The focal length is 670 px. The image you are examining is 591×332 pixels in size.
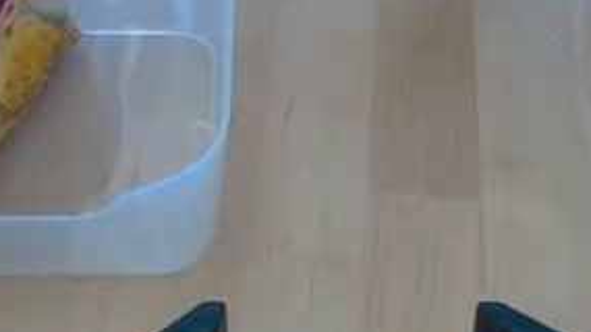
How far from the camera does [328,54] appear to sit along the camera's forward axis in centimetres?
31.6

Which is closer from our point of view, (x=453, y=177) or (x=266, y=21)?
(x=453, y=177)

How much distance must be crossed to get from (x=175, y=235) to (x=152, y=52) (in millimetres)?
112

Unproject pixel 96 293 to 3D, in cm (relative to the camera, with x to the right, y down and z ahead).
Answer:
(-7.5, 4.8, 25.0)

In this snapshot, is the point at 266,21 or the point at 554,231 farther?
the point at 266,21

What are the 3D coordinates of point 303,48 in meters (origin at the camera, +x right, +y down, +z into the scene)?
(0.004, -0.054, 0.317)

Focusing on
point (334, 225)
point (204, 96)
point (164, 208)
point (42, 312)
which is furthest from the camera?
point (204, 96)

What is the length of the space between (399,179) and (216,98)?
8.7 cm

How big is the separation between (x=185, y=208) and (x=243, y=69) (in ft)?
0.361

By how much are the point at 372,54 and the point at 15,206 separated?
0.559 feet

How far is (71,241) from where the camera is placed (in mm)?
217

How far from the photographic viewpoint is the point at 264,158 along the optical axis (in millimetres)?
285

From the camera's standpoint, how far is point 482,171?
0.942 feet

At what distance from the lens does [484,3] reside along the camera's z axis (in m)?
0.337

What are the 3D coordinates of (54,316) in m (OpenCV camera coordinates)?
(-0.089, 0.056, 0.245)

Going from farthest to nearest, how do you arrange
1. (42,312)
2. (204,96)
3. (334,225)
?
(204,96)
(334,225)
(42,312)

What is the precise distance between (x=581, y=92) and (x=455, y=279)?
11.6cm

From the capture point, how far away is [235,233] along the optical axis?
10.48 inches

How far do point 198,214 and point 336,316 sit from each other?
66mm

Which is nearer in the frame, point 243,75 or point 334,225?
point 334,225

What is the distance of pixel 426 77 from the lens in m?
0.312

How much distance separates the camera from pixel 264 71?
309 millimetres

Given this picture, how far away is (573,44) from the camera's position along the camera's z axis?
32.7 centimetres
